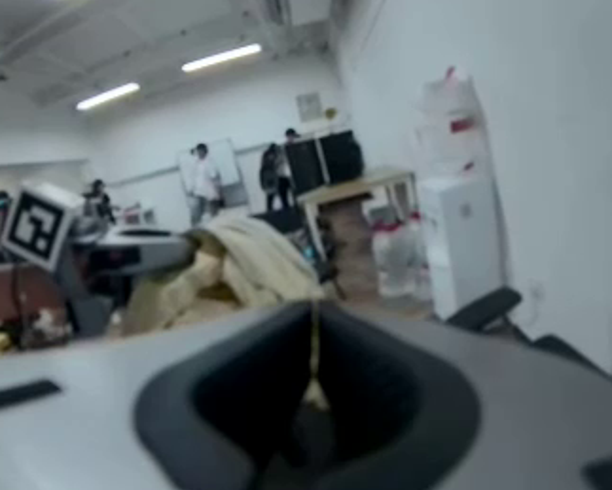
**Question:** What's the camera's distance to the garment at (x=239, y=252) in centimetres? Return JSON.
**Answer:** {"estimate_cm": 28}

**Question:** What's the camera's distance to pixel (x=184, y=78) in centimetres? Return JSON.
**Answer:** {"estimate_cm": 465}

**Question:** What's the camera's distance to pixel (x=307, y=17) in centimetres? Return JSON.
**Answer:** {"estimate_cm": 282}

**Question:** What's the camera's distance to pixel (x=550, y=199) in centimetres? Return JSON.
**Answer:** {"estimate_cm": 83}

